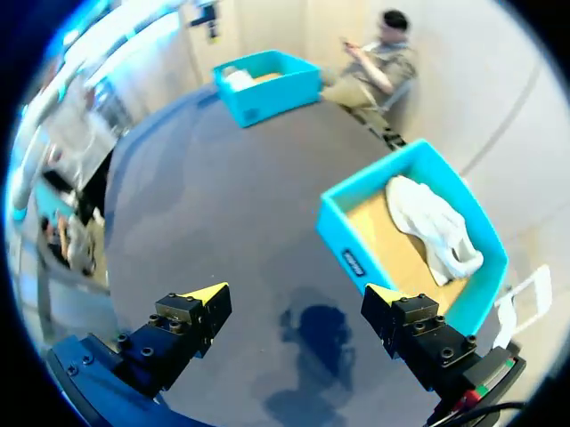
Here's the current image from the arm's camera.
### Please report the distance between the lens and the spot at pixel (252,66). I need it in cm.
About 62.9 cm

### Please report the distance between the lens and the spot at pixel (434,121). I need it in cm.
About 102.8 cm

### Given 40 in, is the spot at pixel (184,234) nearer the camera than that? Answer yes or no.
Yes

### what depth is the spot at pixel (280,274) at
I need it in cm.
About 36.4 cm

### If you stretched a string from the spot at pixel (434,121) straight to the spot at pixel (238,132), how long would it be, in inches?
About 56.4 in

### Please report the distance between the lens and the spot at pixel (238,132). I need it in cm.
About 53.4 cm

